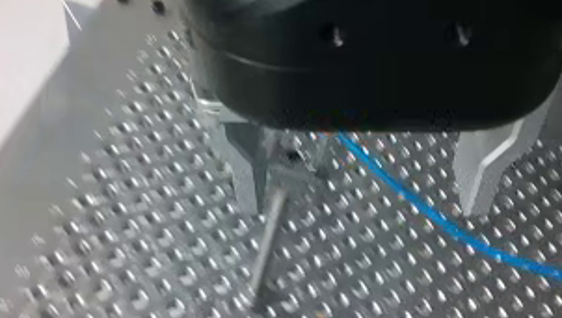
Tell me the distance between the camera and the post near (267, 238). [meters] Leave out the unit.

0.276

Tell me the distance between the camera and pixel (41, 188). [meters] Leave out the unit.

0.347

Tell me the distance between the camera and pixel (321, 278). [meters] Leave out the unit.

0.339

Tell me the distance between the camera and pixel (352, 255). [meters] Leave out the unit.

0.352

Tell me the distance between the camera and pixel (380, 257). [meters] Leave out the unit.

0.354

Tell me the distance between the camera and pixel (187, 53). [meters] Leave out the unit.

0.439

